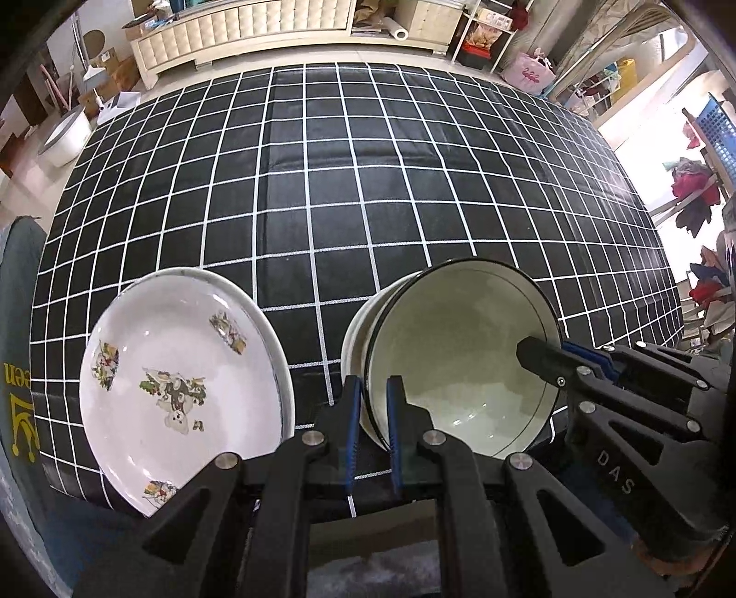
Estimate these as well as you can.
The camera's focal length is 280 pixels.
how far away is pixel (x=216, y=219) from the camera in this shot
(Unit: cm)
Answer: 22.8cm
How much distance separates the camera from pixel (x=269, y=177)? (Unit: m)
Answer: 0.248m
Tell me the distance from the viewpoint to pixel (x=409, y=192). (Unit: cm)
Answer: 26.8cm
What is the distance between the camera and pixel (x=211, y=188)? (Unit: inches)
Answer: 9.3in
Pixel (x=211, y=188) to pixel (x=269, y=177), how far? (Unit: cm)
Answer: 6.3cm
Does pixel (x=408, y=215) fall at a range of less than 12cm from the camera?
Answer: No
